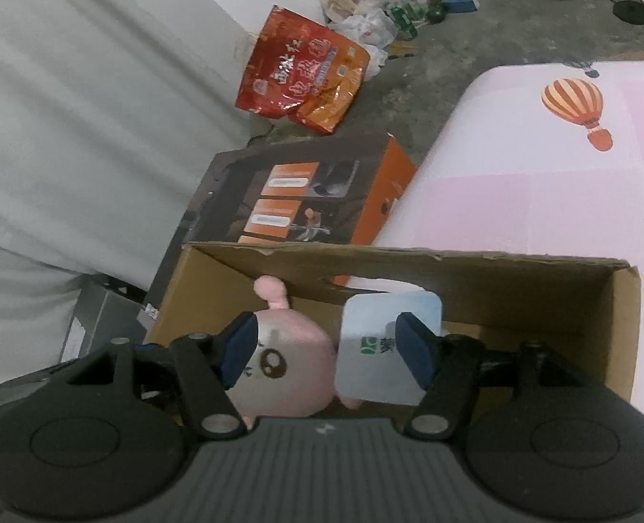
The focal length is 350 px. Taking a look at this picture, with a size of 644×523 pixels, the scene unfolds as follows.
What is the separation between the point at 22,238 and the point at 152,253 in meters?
0.48

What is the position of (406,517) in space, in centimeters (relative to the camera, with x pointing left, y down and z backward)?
(-1.1, 3.5, -3.8)

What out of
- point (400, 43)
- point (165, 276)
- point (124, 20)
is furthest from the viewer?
point (400, 43)

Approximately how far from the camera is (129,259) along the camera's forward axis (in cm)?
106.6

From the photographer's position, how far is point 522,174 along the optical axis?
0.26 metres

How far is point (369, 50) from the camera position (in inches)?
46.52

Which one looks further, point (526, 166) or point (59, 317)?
point (59, 317)

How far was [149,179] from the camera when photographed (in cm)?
113.3

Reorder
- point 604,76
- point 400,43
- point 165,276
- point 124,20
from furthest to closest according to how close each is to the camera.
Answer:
1. point 400,43
2. point 124,20
3. point 165,276
4. point 604,76

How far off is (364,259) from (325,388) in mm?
107

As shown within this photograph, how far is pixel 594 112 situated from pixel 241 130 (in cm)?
142.1

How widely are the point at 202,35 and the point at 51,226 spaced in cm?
83.9

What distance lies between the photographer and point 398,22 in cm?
117.7

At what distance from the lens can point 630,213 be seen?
0.19 meters

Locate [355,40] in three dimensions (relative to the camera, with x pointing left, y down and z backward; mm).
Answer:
(-128, -858, -1191)

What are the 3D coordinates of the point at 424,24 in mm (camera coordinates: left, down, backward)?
(-420, -961, -1172)

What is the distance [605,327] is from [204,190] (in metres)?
0.70

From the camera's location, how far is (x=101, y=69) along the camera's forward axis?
92.8cm

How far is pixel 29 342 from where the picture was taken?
0.92m

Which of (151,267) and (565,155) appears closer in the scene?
(565,155)

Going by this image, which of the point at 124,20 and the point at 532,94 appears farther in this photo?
the point at 124,20

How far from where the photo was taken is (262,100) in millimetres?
1143

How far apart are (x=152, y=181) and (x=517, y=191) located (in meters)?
1.19
